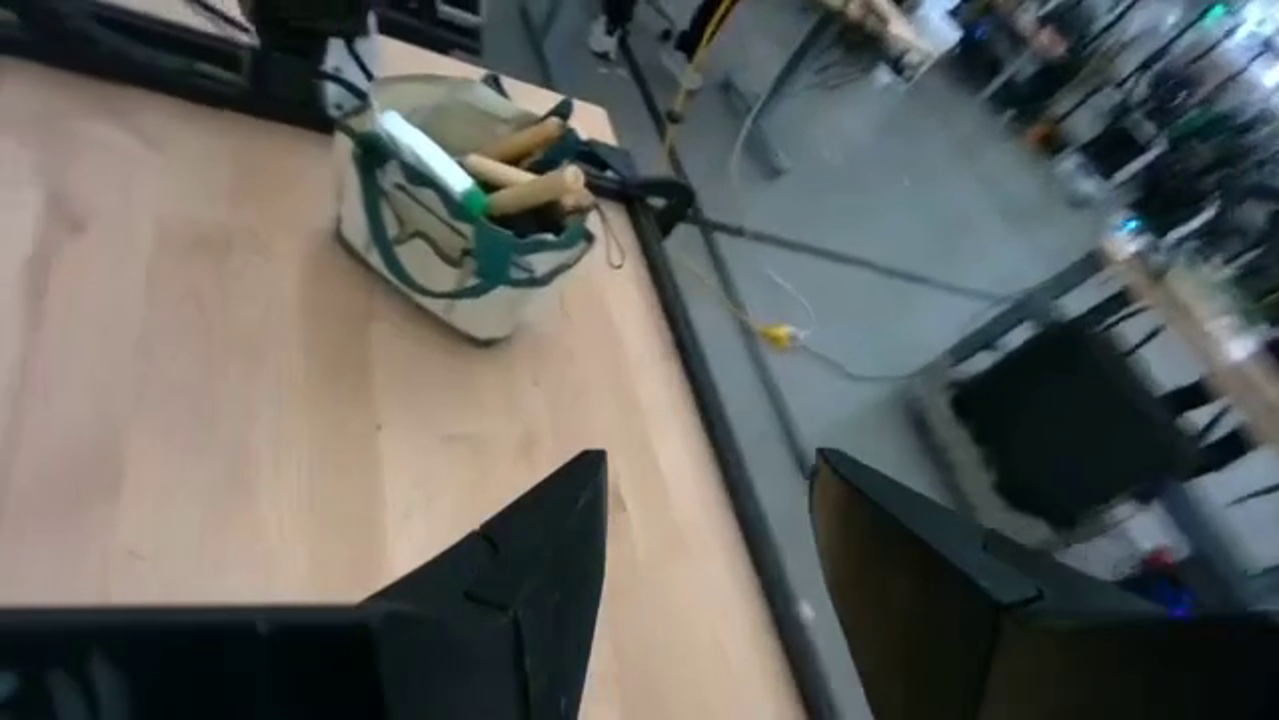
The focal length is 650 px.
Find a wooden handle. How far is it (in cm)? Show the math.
Pixel: (526, 141)
Edges: (491, 157), (564, 124)
Size in pixels = sqrt((564 - 491)^2 + (157 - 124)^2) = 80 px
True size: about 6.0 cm
Distance = focal length * true size / size in pixels = 650 * 6.0 / 80 = 48.8 cm
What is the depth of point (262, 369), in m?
0.439
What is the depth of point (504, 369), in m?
0.545
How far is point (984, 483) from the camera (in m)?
2.272
